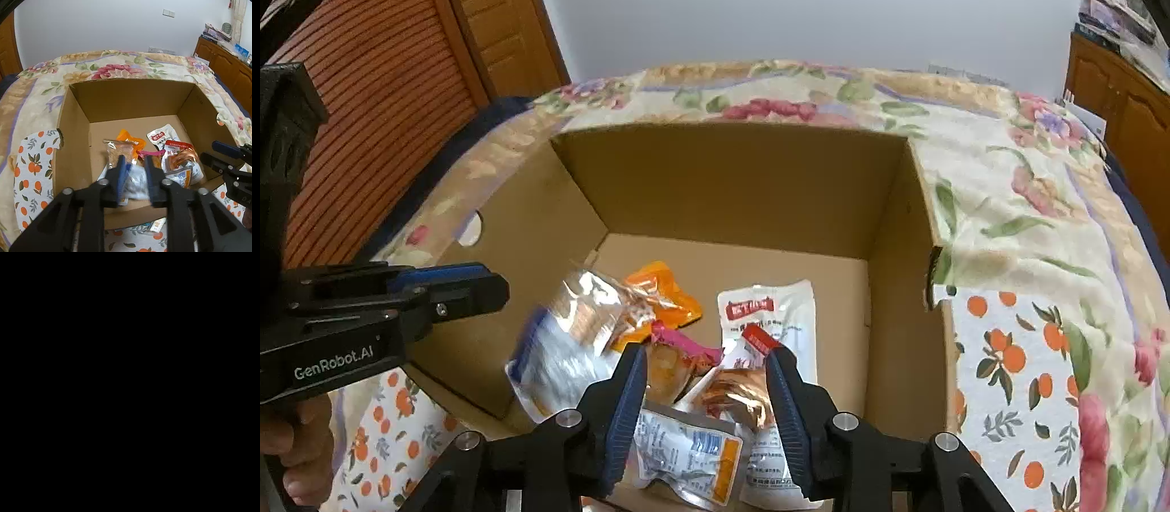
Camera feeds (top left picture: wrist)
Could you check if the open cardboard box at pixel [129, 101] is closer to the camera than 60 centimeters? Write 1 for yes and 0 for no.
1
Distance of the copper foil packet at pixel [184, 157] from the lens?
Roughly 21.6 centimeters from the viewpoint.
From the camera's point of view, is the spot at [193, 96] or the spot at [141, 199] farther away?
The spot at [193, 96], it's more distant.
